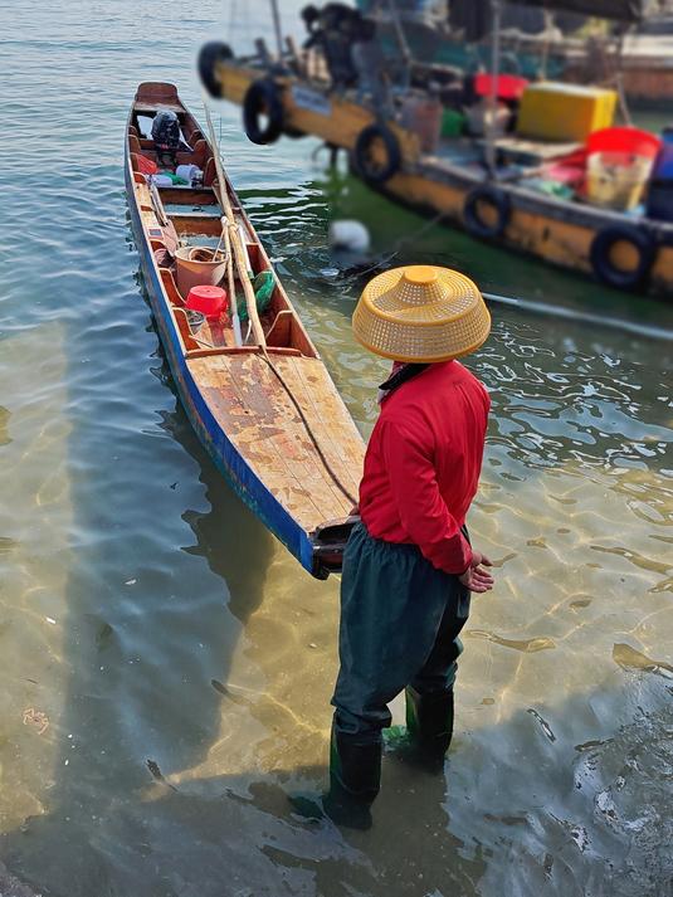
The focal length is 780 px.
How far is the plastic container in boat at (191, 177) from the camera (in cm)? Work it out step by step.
Endpoints: (175, 174), (203, 174)
Physical size ≈ 37.0 cm
Apparent size = 203 - 175 = 28 px
Depth = focal length × physical size / apparent size = 780 × 37.0 / 28 = 1030.7 cm
